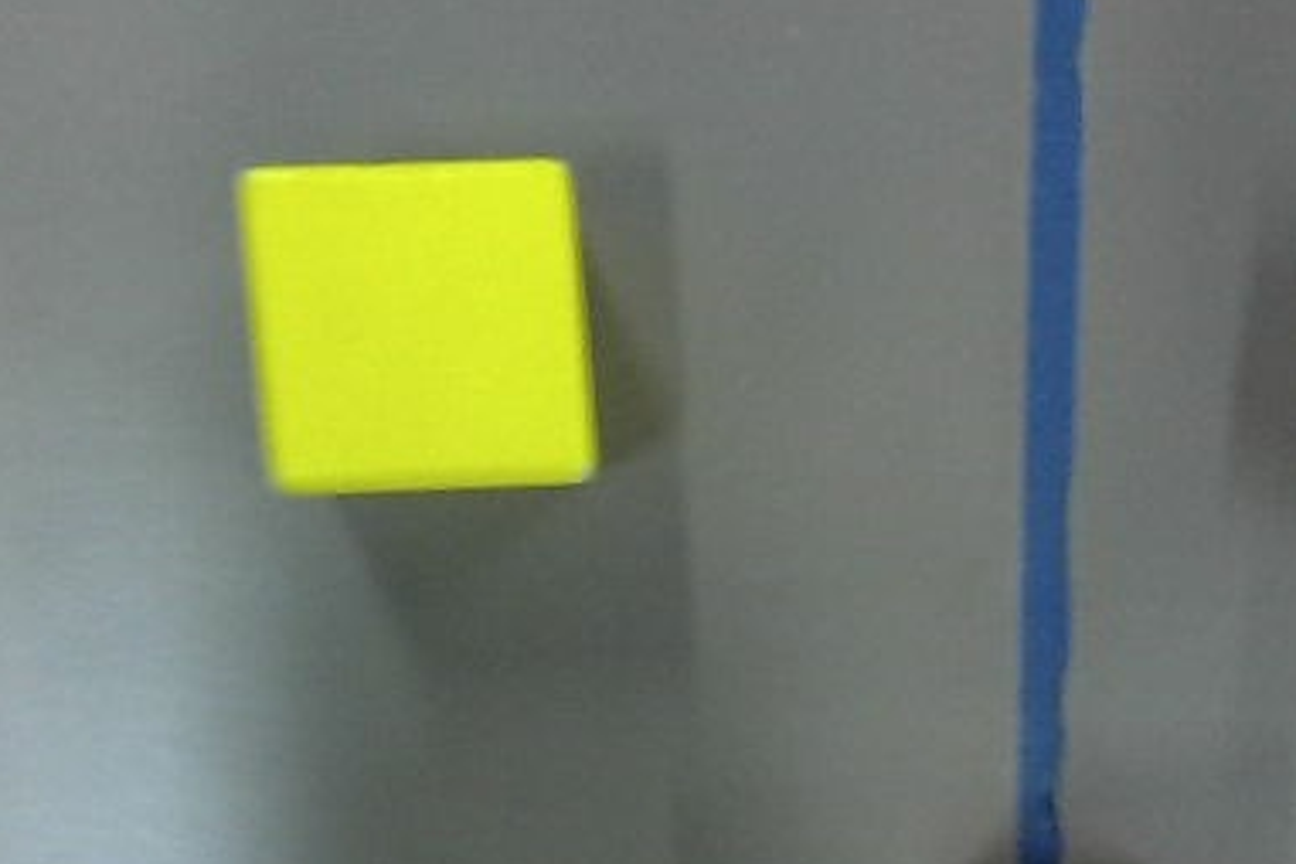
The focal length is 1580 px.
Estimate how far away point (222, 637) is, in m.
0.287
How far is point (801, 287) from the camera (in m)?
0.288
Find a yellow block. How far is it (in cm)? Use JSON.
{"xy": [423, 355], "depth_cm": 23.8}
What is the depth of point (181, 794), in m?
0.290
